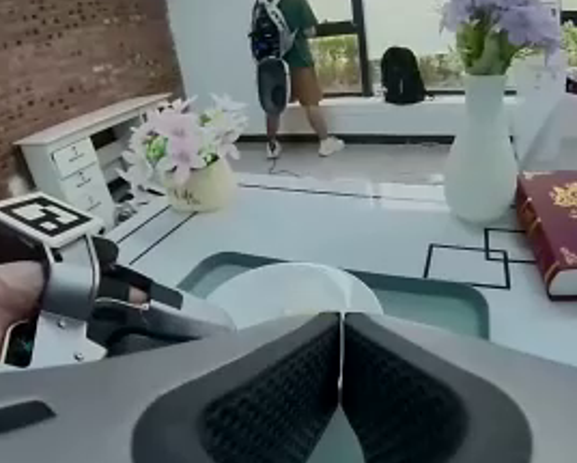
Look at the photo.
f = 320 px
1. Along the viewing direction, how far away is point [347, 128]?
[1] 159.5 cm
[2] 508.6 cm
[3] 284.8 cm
[3] 284.8 cm
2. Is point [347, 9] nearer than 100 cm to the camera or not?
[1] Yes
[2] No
[2] No
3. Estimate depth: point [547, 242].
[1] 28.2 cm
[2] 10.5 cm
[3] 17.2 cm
[1] 28.2 cm
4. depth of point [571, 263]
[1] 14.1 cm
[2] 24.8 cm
[2] 24.8 cm
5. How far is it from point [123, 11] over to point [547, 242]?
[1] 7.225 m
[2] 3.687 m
[2] 3.687 m
